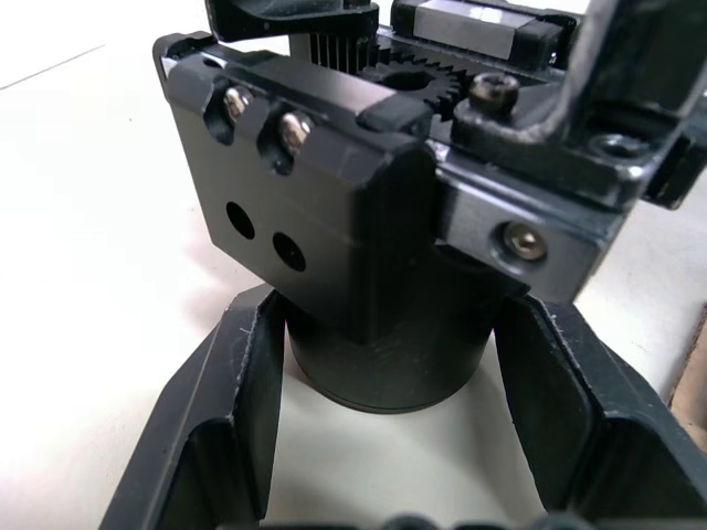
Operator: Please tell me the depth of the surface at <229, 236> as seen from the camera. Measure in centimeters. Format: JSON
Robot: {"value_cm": 6.7}
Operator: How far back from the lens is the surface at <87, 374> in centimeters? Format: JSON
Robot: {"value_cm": 9.6}
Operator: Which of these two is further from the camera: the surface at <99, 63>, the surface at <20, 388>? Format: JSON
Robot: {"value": "surface at <99, 63>"}
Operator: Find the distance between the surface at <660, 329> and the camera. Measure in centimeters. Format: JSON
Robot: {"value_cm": 10.6}
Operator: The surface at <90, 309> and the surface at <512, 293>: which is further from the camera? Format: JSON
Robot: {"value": "surface at <90, 309>"}
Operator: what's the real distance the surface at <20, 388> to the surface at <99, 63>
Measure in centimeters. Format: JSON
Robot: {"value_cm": 18.5}
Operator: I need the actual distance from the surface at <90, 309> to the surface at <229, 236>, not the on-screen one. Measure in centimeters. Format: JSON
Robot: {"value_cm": 6.4}
